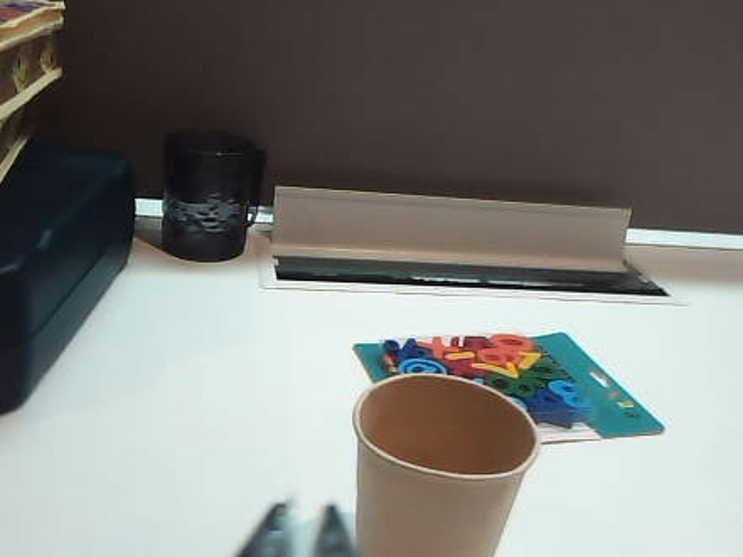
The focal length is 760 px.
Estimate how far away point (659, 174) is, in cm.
81.9
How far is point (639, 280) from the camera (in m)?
0.760
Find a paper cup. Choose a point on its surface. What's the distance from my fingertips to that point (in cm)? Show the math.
Where the fingertips would meet: pixel (303, 535), depth ≈ 9.5 cm
Paper cup: pixel (443, 445), depth ≈ 35.1 cm
Ahead = object depth - fingertip depth = 35.1 - 9.5 = 25.6 cm
Right of the fingertips ≈ 3.9 cm
Down from the fingertips ≈ 6.1 cm
Distance = sqrt(ahead^2 + right^2 + down^2) = sqrt(25.6^2 + 3.9^2 + 6.1^2) = 26.6 cm
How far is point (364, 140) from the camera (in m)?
0.739
